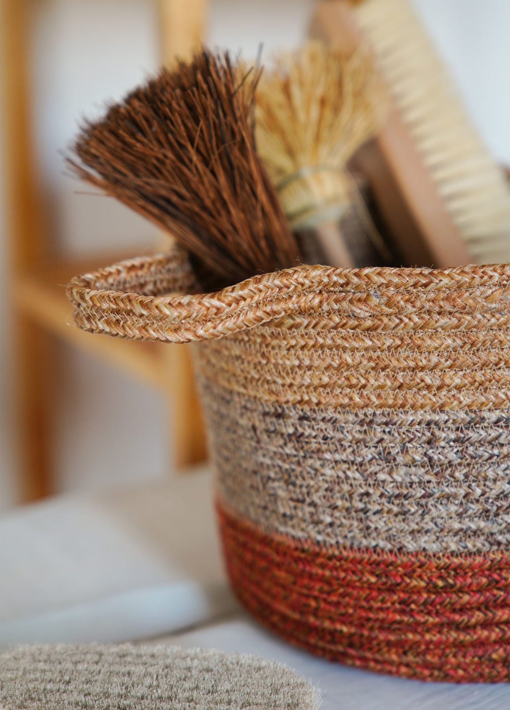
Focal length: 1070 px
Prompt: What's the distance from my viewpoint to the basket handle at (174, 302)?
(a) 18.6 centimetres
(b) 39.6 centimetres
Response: b

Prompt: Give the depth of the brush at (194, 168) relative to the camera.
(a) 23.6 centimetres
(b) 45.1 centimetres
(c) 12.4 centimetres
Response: b

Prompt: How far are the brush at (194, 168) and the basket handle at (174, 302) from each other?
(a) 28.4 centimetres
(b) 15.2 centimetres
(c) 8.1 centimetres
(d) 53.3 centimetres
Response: c

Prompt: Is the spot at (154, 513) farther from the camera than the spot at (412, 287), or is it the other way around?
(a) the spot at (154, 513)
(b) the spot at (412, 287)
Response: a

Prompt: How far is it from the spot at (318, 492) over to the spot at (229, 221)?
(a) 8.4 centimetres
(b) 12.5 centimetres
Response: b

